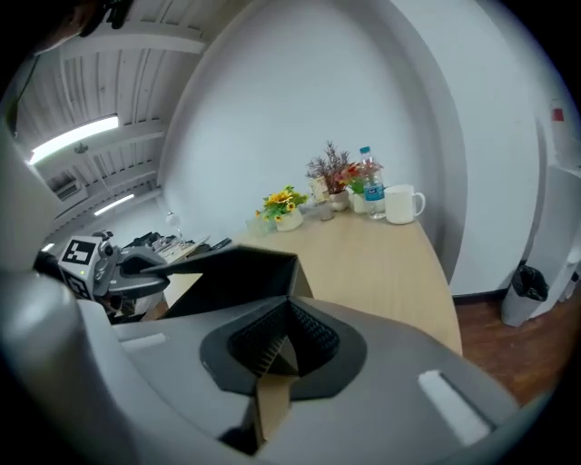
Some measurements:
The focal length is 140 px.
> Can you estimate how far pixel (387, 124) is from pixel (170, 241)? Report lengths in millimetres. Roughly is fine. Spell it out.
three thousand six hundred eighty-four millimetres
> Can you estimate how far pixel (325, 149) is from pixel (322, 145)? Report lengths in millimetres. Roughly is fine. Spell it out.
thirty-two millimetres
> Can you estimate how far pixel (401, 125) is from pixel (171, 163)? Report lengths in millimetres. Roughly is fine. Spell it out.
three thousand two hundred seventy-nine millimetres
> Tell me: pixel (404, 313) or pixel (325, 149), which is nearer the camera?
pixel (404, 313)
